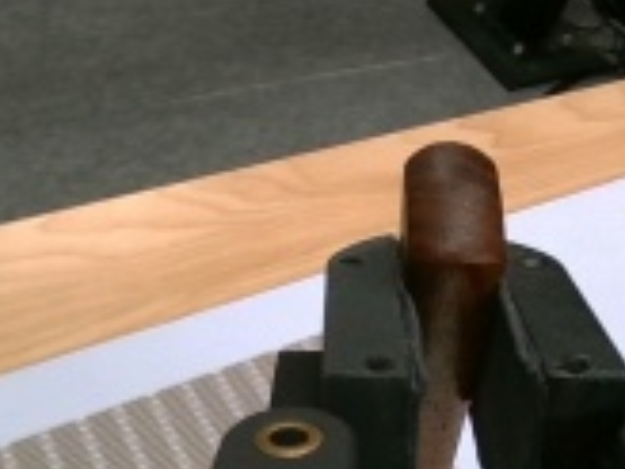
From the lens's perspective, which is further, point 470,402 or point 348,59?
point 348,59

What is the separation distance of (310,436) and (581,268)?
33.7 cm

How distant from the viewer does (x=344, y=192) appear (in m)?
0.415

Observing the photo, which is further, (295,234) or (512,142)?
(512,142)

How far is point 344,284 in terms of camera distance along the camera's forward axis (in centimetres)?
9.5

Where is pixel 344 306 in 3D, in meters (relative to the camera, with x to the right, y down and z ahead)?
(0.004, 0.008, 0.090)

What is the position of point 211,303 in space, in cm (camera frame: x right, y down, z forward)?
(-4.2, 2.9, 35.5)

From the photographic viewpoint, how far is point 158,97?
1432 mm

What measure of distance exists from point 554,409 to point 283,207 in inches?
12.90

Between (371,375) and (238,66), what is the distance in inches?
58.60

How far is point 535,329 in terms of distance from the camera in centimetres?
8.4

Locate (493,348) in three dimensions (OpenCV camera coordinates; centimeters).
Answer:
(2.1, 1.3, 9.5)

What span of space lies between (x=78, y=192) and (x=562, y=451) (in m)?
1.242

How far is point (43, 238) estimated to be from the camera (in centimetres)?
36.0

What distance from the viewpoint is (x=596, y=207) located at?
1.357 ft

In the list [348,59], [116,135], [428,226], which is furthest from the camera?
[348,59]

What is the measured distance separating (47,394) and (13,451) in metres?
0.023

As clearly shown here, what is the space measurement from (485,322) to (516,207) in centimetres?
35.0

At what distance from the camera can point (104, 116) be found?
1.374m

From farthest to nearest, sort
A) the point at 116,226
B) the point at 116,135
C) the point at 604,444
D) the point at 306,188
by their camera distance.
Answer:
the point at 116,135
the point at 306,188
the point at 116,226
the point at 604,444

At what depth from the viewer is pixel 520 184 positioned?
44.6 cm

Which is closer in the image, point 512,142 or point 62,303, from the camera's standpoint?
point 62,303

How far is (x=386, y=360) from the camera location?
0.078m
